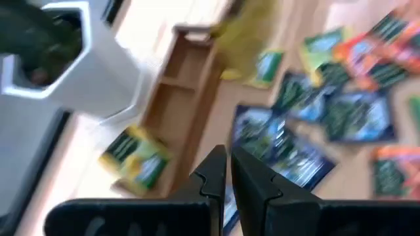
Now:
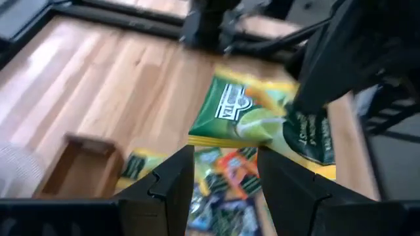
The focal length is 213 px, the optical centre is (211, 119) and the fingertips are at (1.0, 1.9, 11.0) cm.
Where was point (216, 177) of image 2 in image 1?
[334, 66]
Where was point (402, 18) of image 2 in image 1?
out of view
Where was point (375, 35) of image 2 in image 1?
out of view
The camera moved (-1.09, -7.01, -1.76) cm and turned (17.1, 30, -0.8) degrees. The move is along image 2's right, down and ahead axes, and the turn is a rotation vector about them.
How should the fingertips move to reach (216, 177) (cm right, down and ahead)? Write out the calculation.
Same point in image 1: (334, 66)
Lens distortion: small
With the camera's turn undone = (334, 66) rotated by (-17.1, -30, 0.8) degrees = (209, 135)
Shift in y = 135 - 177 = -42 px
Pixels from centre = 135 - 119 = 16 px
Depth = (focal length * move down - pixels from centre * move ahead) / shift = (213 * (-7.01) - 16 * (-1.76)) / (-42) = (-1493.13 - (-28.16)) / (-42) = -1464.97 / (-42) = 34.9 cm
Right of the camera = (x - centre x) * depth / focal length = (216 - 211) * 34.9 / 213 = 0.8 cm
Down from the camera = (y - centre y) * depth / focal length = (177 - 119) * 34.9 / 213 = 9.5 cm
Offset = (right, down, depth) - fingertips = (0.8, 9.5, 34.9) - (1.0, 1.9, 11.0) = (-0.2, 7.6, 23.9) cm
Would closing now pinch that exact spot? no
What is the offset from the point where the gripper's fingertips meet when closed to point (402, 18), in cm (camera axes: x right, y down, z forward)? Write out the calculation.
Same point in image 1: out of view, so can't triangulate
Depth: about 11.6 cm
Right of the camera = (x - centre x) * depth / focal length = (402 - 211) * 11.6 / 213 = 10.4 cm
Down from the camera = (y - centre y) * depth / focal length = (18 - 119) * 11.6 / 213 = -5.5 cm
Offset = (right, down, depth) - fingertips = (10.4, -5.5, 11.6) - (1.0, 1.9, 11.0) = (9.4, -7.4, 0.6) cm
Would closing now pinch that exact spot? no
